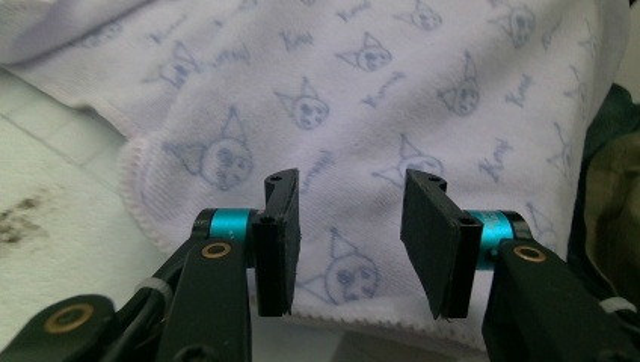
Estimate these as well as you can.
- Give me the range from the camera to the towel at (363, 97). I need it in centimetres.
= 15.0
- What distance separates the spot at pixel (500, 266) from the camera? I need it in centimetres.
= 7.0
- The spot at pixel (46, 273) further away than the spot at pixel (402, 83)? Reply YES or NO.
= NO.
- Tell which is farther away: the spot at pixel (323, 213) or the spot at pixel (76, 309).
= spot at pixel (323, 213)
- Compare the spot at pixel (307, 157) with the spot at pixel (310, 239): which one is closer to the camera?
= spot at pixel (310, 239)
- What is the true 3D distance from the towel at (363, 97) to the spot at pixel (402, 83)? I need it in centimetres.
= 2.1
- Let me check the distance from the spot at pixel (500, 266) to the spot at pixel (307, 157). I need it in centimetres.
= 7.7
